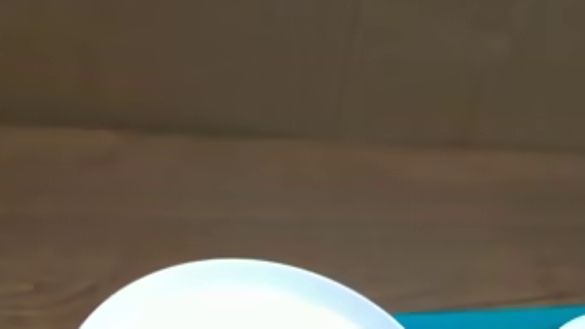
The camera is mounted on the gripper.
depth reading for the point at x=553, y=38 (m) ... 0.621
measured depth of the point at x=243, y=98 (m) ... 0.611
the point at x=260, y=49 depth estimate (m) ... 0.591
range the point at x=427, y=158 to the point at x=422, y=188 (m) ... 0.067
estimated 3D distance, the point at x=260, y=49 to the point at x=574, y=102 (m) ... 0.333
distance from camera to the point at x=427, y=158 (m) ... 0.614
